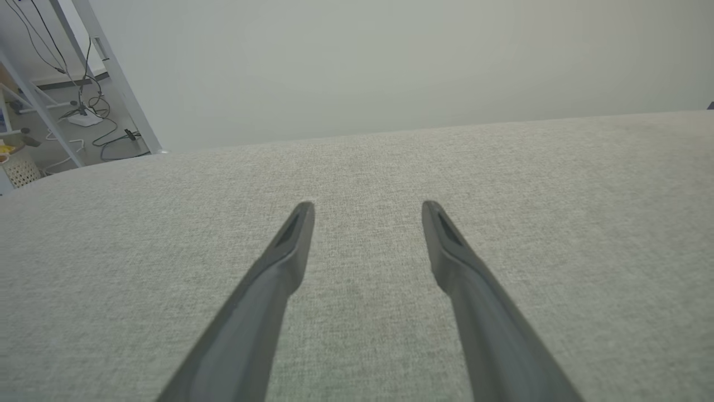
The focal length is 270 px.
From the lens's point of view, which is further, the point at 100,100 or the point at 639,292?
the point at 100,100

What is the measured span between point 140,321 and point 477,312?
0.493ft

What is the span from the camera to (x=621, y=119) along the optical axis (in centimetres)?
30.2

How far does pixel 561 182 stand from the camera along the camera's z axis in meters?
0.192

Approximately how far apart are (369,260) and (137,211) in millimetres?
178

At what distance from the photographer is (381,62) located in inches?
18.06

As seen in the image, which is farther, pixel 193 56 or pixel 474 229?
pixel 193 56

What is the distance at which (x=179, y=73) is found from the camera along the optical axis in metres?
0.464

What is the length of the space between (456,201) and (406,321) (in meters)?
0.091

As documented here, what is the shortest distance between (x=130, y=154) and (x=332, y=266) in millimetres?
1377

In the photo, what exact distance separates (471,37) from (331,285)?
1.527 feet

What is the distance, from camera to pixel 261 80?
0.473 metres

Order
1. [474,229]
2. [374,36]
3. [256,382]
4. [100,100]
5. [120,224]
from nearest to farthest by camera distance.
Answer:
[256,382]
[474,229]
[120,224]
[374,36]
[100,100]

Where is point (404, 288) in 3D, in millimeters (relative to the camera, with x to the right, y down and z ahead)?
(23, 47, 132)

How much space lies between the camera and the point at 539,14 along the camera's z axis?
0.417 metres

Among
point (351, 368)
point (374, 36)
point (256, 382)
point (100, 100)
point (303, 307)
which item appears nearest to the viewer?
point (256, 382)

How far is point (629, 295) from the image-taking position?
0.121 m

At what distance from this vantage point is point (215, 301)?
0.433ft

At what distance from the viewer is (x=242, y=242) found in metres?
0.163

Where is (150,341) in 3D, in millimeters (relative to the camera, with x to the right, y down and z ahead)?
(-93, 68, 118)

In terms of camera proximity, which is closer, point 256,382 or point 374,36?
point 256,382

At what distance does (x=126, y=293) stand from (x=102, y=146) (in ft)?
5.047

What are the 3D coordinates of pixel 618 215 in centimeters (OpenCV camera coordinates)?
(16.1, 1.5, 16.2)
